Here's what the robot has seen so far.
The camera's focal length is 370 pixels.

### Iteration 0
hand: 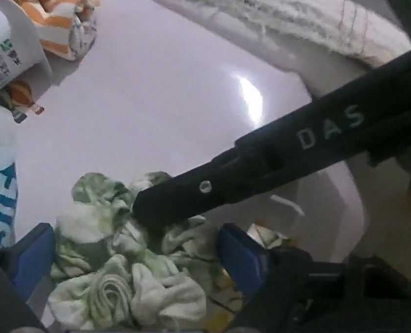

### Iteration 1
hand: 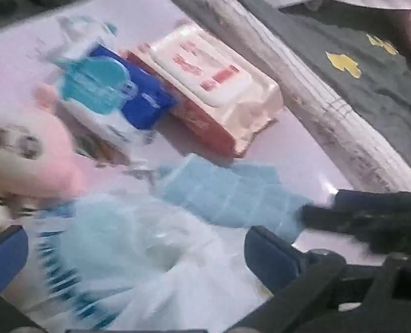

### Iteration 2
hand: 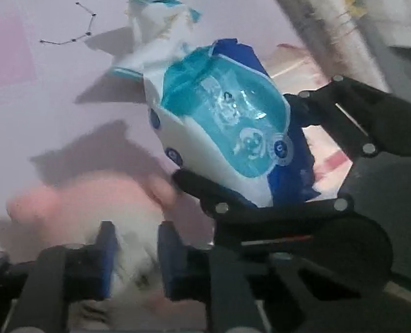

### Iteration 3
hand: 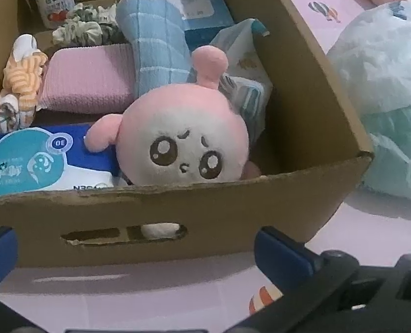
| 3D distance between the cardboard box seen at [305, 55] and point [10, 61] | 29cm |
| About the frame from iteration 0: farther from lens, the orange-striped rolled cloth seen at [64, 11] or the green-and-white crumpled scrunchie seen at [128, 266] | the orange-striped rolled cloth |
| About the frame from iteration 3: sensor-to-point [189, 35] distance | 39cm |
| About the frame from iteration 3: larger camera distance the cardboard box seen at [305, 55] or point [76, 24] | point [76, 24] |
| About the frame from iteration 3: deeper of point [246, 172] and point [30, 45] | point [30, 45] |
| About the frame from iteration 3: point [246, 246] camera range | 27cm |
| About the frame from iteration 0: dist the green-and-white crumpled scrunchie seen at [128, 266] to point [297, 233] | 11cm |
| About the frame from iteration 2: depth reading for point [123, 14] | 36cm |
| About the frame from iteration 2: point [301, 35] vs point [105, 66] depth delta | 8cm |
